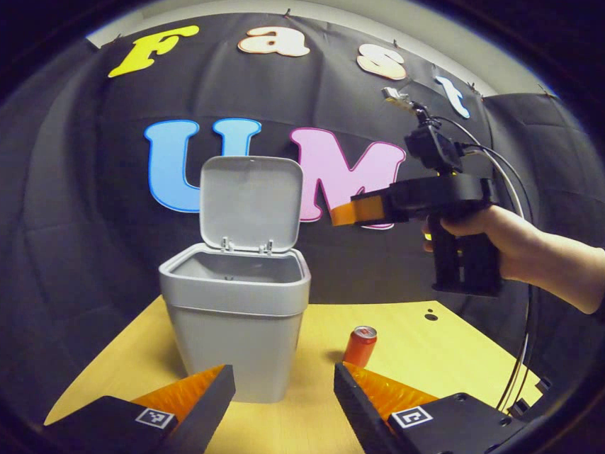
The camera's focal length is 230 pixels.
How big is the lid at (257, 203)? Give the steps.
Real size: about 18.8 cm
Endpoints: (199, 201), (300, 205)
Apparent size = sqrt((300 - 199)^2 + (205 - 201)^2) = 101 px
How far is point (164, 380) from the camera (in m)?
0.357
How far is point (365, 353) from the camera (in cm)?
43.6
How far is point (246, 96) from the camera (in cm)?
46.5
